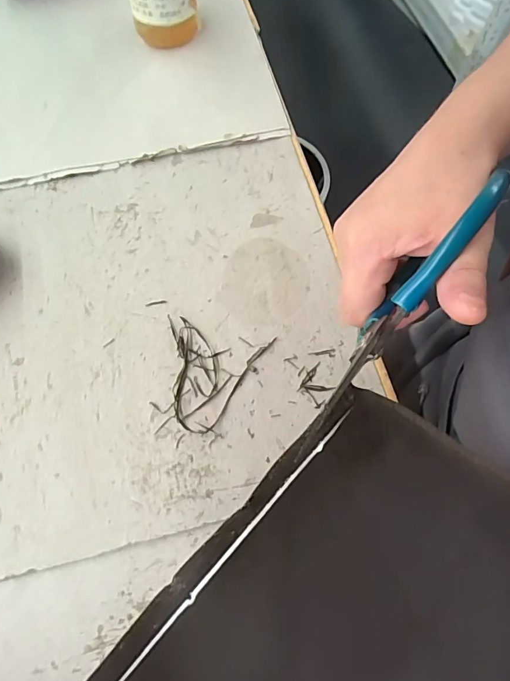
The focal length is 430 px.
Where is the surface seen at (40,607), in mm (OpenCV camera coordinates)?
(-123, 152, 256)

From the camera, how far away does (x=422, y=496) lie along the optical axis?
0.172 meters

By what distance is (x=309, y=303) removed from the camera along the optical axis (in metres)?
0.319

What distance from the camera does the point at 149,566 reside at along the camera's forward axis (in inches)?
10.32

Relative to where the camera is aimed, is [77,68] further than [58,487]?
Yes

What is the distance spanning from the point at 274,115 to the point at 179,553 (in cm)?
35.5

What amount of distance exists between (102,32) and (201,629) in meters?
0.497

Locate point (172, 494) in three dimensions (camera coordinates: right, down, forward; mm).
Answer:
(-52, 96, 276)

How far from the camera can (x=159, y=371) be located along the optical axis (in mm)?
303

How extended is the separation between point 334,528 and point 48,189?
1.127 ft

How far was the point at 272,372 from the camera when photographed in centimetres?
30.3

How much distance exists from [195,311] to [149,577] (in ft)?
0.561

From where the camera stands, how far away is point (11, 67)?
1.321 ft

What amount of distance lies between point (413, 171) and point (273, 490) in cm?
17.2

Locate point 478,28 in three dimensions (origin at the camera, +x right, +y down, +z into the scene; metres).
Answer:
(0.685, -0.955, 1.247)

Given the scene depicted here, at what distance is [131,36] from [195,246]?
0.249m

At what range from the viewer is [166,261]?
1.091 ft

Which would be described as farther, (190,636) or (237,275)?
(237,275)

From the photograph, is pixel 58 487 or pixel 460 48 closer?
pixel 58 487

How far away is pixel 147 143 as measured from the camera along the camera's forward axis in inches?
14.53

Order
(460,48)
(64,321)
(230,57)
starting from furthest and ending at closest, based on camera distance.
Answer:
1. (460,48)
2. (230,57)
3. (64,321)

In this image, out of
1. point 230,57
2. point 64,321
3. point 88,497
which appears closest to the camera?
point 88,497

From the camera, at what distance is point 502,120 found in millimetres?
217
